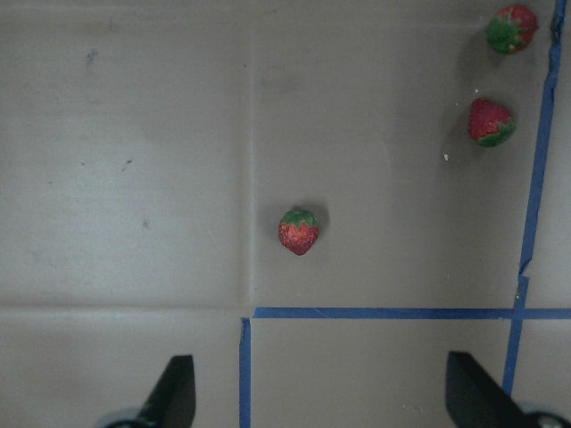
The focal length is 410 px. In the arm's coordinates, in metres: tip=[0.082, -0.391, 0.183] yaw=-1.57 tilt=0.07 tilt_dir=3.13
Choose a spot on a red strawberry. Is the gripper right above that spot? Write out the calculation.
Red strawberry: pixel (298, 231)
Where the gripper would land: (303, 254)
Offset right in the picture: about -0.004 m
Offset up in the picture: about 0.020 m
Picture right, in the arm's axes = (cos(yaw), sin(yaw)) = (cos(-1.57), sin(-1.57)) = (0.001, -1.000)
Picture up, in the arm's axes = (-sin(yaw), cos(yaw)) = (1.000, 0.001)
Move = offset right * picture right + offset up * picture up = -0.004 * (0.001, -1.000) + 0.020 * (1.000, 0.001) = (0.020, 0.004) m
New position = tip + move = (0.082, -0.391) + (0.020, 0.004) = (0.102, -0.387) m
Distance to move = sqrt(0.020^2 + 0.004^2) = 0.02040 m
Lined up (within 0.02 m)? 0.02040 >= 0.02, so no
